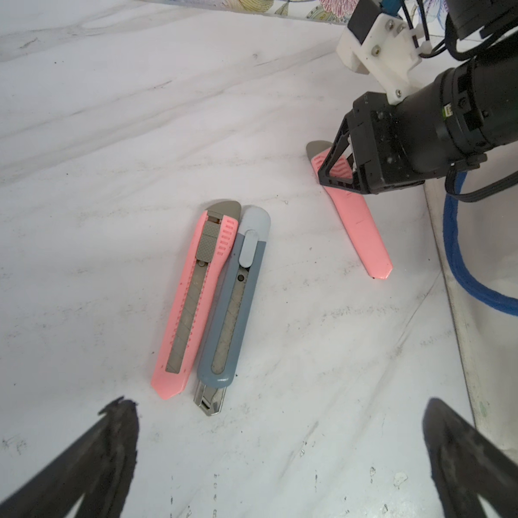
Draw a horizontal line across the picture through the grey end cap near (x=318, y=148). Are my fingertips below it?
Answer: yes
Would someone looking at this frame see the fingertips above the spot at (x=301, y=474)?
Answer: yes
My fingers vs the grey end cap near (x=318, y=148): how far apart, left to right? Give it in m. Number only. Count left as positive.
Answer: -0.041
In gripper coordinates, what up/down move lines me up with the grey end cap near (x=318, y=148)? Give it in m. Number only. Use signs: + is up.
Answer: 0.037
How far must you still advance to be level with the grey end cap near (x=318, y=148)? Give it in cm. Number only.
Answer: 28.8
